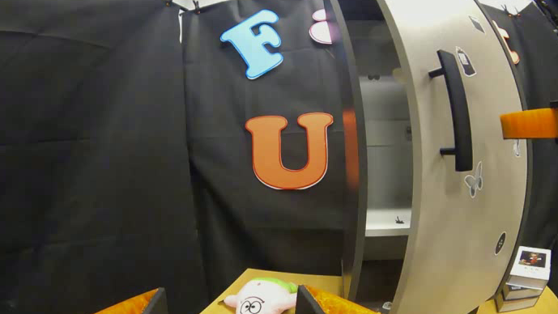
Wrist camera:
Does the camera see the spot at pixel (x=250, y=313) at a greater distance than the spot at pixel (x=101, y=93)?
no
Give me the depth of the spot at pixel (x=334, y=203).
33.3in
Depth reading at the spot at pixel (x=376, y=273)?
22.2in
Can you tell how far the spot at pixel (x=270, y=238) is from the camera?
35.6in
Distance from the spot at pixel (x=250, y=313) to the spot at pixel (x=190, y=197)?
23.0in
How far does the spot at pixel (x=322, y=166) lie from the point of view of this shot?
34.3in
